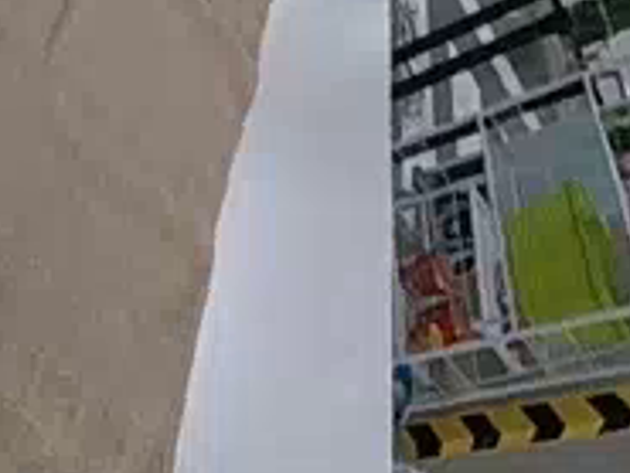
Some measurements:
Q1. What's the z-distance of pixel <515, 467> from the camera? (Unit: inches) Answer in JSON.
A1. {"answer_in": 100.3}

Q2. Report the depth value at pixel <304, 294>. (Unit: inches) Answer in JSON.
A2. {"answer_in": 22.1}

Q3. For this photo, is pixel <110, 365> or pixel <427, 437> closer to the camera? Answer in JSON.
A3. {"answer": "pixel <110, 365>"}

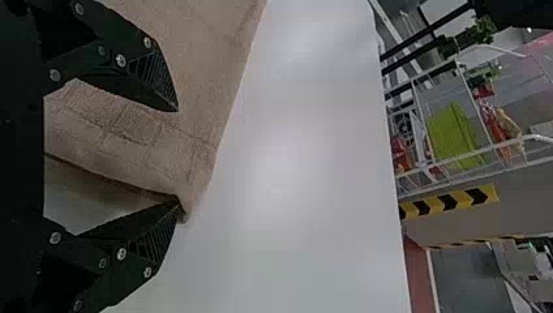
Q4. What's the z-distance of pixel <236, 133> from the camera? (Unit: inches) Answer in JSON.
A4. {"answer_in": 11.6}

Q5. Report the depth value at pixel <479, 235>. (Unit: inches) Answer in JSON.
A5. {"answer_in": 93.1}

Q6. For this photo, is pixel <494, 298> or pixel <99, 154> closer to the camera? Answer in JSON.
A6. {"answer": "pixel <99, 154>"}

